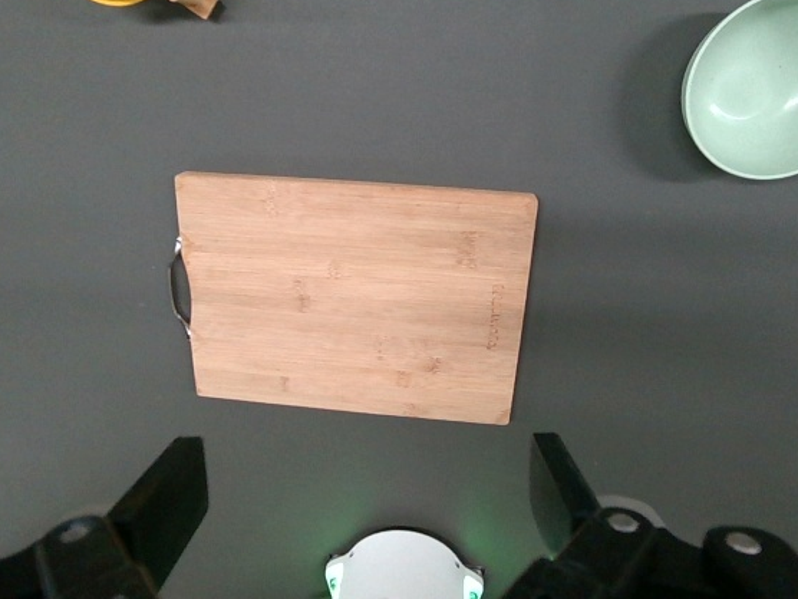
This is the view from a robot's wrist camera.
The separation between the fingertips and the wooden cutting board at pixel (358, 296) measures 14.5 in.
